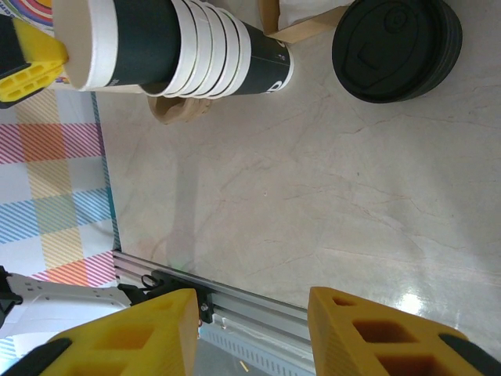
The remaining forward travel before the fingers are even with the black lid is 19 cm.
In the photo, the black lid is found to the right of the gripper.
For the fingers to point right at the black lid, the wrist-cam view says move up.
